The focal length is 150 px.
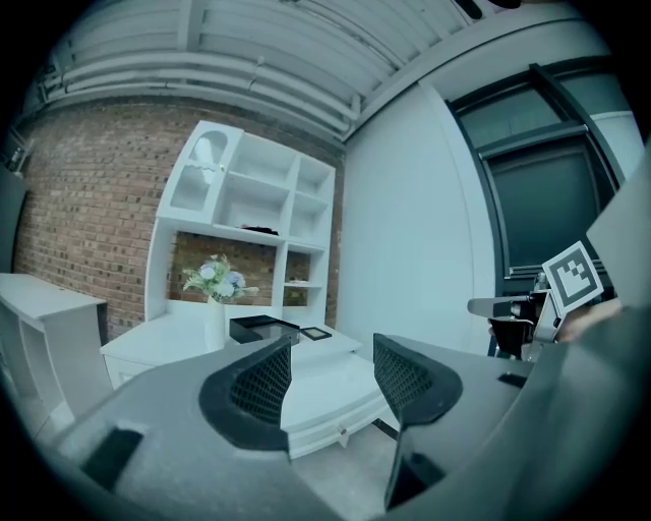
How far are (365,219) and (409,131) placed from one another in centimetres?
77.8

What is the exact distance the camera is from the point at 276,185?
0.827 meters

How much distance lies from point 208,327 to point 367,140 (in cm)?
180.8

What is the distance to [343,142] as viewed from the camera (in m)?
1.544

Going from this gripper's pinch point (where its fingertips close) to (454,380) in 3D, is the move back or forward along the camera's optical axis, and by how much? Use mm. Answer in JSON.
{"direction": "back", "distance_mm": 71}

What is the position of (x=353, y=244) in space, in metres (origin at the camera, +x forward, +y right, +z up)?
(1.272, 0.200, 0.138)

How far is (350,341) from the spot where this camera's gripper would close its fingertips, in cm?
66.4

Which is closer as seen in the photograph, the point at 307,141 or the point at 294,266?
the point at 294,266

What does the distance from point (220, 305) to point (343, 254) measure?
106.2cm

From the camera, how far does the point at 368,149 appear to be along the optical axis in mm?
1238

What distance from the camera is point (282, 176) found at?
1.078 metres

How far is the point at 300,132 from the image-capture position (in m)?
1.266

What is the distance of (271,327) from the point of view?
619 mm

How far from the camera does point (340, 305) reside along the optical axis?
1303mm

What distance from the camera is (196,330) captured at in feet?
1.893

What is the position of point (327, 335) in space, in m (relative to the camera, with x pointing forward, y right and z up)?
(0.711, -0.013, -0.364)

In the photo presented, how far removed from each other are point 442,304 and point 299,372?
28.05 inches

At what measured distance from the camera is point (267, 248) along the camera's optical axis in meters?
1.058

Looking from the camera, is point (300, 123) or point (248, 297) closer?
point (248, 297)

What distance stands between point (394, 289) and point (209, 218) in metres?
1.089

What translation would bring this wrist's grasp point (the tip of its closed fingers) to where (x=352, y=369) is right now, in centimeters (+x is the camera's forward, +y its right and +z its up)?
(38.0, 7.5, -34.4)

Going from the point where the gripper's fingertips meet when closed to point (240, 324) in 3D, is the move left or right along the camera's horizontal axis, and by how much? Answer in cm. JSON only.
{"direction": "left", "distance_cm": 38.0}

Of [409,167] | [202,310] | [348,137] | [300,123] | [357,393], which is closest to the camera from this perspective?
[357,393]

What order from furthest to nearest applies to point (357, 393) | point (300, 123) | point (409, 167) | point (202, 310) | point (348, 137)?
point (348, 137) → point (300, 123) → point (409, 167) → point (202, 310) → point (357, 393)

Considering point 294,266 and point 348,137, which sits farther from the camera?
point 348,137

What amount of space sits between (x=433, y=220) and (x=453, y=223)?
0.110 metres

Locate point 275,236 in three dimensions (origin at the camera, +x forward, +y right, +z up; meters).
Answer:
(0.806, -0.296, 0.134)
